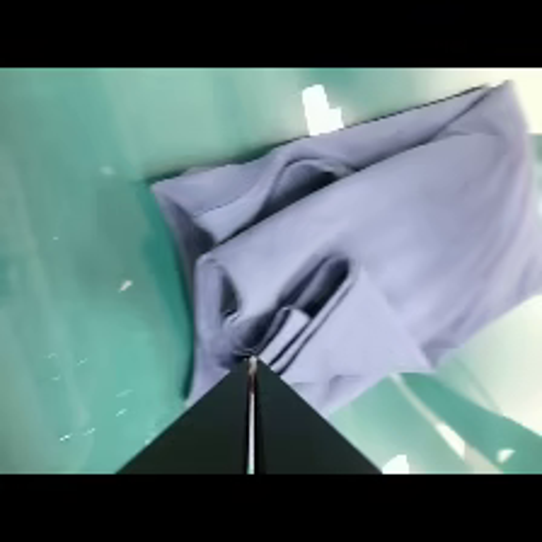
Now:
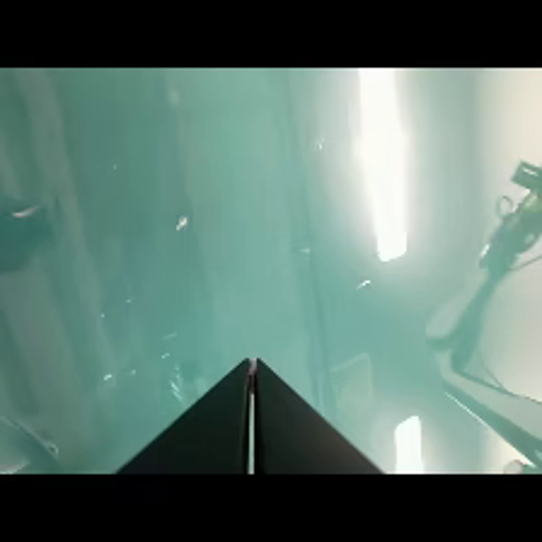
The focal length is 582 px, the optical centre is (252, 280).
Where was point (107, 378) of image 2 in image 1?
[64, 439]
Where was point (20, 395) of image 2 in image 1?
out of view
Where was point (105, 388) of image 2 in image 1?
[61, 450]
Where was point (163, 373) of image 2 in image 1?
[118, 431]
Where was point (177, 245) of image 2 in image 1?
[124, 306]
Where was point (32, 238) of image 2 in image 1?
out of view
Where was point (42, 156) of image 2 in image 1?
out of view
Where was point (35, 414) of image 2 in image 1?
out of view
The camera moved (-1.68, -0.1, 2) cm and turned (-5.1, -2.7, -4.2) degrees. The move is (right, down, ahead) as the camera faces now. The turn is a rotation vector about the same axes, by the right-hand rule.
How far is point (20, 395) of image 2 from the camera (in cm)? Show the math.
Match in image 1: out of view, so can't triangulate
Depth by eye ≈ 29.0 cm
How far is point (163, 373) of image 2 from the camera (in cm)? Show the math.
Match in image 1: (118, 431)
Lens distortion: small
With the camera's turn undone = (118, 431) rotated by (5.1, 2.7, 4.2) degrees = (140, 367)
Shift in x = 140 − 163 = -23 px
Pixels from centre = 140 − 252 = -112 px
Depth = (focal length × move right − pixels from centre × move ahead) ÷ shift = (582 × (-1.68) − (-112) × 2) ÷ (-23) = (-977.76 − (-224)) ÷ (-23) = -753.76 ÷ (-23) = 32.8 cm
